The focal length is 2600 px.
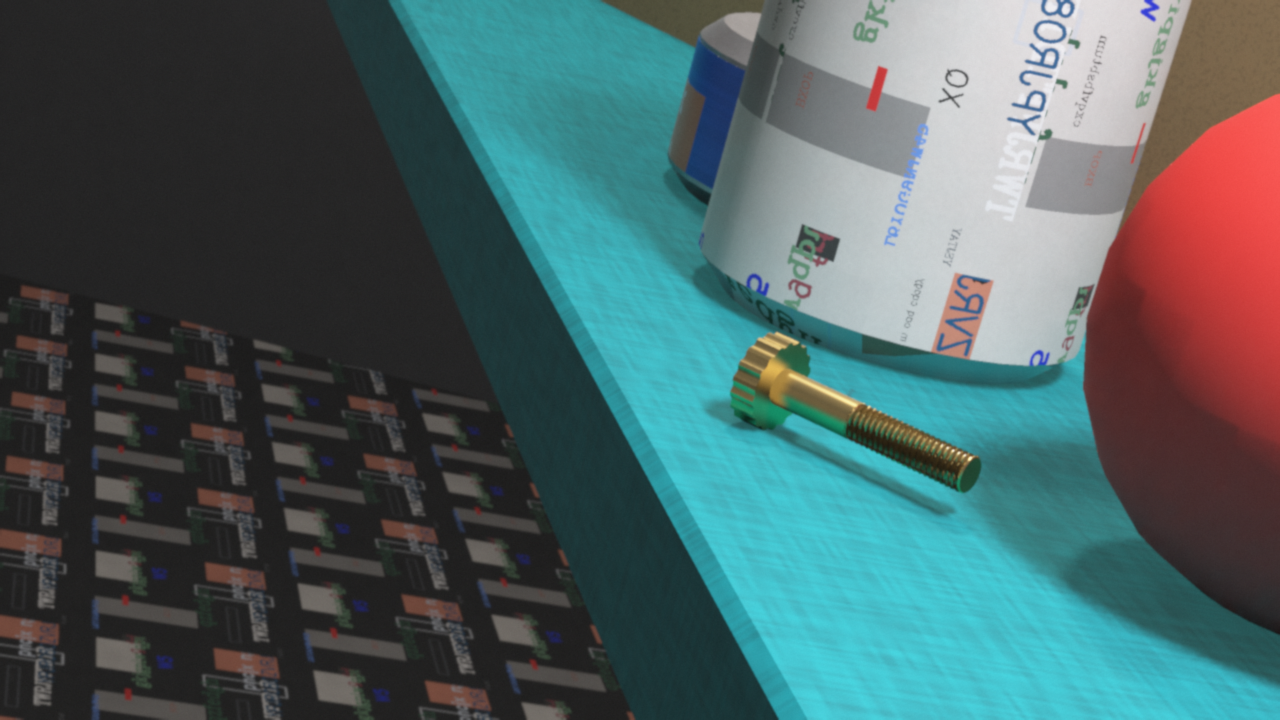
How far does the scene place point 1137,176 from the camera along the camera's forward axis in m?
0.592

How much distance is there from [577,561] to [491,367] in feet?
0.299

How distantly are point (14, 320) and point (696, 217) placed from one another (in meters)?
2.807

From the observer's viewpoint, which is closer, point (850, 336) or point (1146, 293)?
point (1146, 293)

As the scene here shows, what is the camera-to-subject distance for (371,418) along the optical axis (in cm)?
321.4

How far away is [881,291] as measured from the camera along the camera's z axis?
1.440ft

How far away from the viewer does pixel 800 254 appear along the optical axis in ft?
1.455

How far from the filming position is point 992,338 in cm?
44.4

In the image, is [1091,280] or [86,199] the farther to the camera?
[86,199]

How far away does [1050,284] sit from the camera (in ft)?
1.462

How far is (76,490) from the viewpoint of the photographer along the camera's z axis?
2743mm

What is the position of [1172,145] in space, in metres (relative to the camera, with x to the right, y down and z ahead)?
(0.120, -0.048, 0.584)

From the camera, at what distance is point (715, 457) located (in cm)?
37.5

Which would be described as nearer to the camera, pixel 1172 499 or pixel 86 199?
pixel 1172 499

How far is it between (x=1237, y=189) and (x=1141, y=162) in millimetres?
255

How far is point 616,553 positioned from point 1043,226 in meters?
0.110

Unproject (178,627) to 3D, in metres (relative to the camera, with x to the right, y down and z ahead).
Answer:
(-0.440, 0.255, 2.482)

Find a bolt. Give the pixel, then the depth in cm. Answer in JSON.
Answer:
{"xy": [790, 392], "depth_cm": 38.8}
